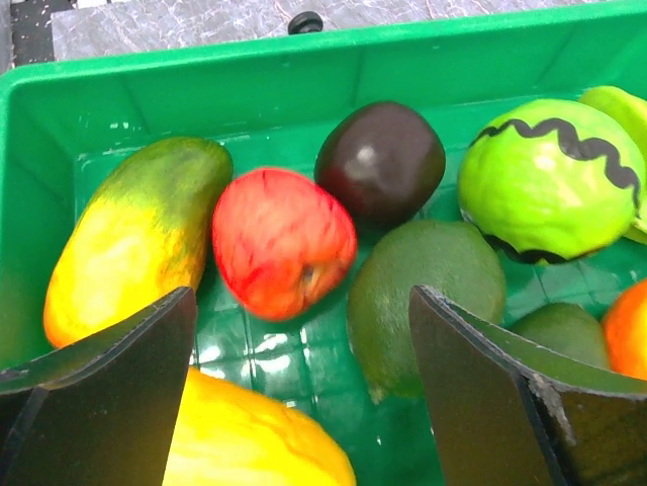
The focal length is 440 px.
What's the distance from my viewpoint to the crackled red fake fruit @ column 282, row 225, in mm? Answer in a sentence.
The range from the camera to the crackled red fake fruit @ column 282, row 225 is 182 mm.
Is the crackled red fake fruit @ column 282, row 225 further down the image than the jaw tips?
No.
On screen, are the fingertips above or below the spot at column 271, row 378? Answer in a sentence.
The fingertips appear above the spot at column 271, row 378 in the 2D image.
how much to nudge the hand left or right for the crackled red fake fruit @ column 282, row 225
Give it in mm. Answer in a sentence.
The TCP must translate sideways to align with the crackled red fake fruit @ column 282, row 225, by 9 mm to the left.
